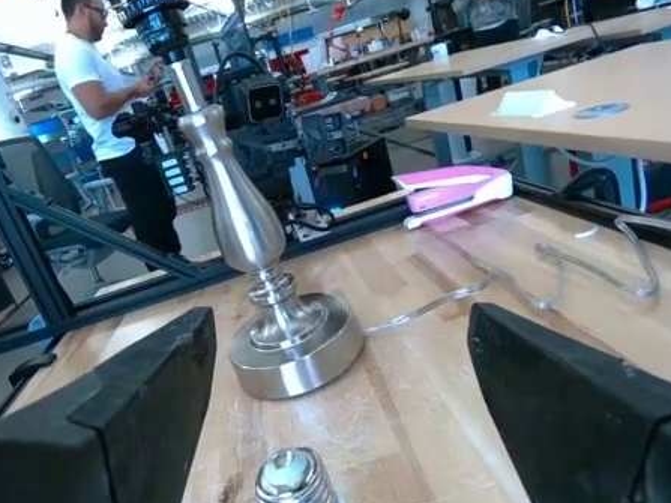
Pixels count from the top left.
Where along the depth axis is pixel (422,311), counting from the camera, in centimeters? 51.0
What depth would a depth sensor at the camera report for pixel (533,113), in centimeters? 91.0
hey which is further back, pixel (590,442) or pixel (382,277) pixel (382,277)
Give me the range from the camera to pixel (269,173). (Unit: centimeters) 72.1
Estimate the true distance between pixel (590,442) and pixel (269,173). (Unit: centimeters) 67.7
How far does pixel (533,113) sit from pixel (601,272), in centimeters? 51.9
